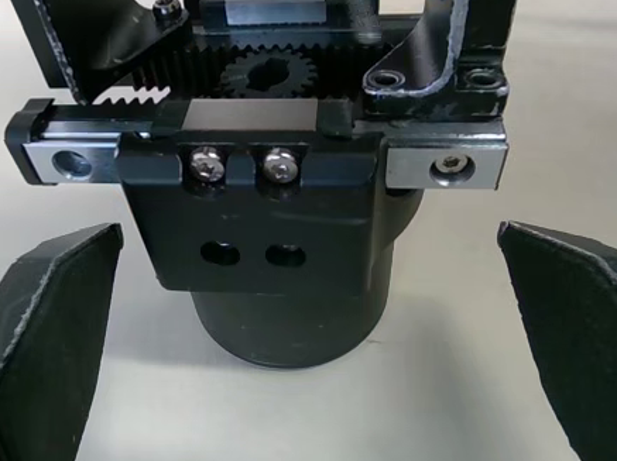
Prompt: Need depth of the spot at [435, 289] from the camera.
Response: 127 millimetres.

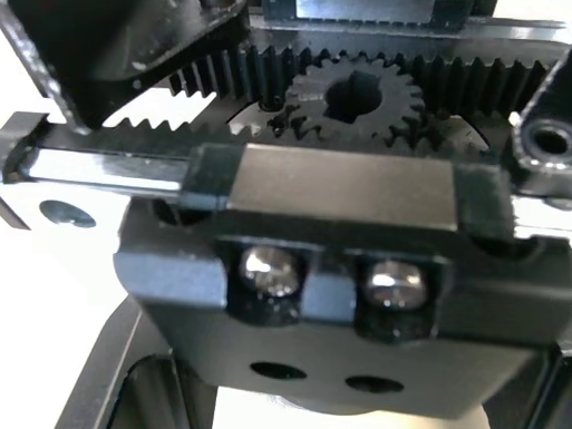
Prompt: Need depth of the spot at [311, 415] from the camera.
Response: 95 millimetres.

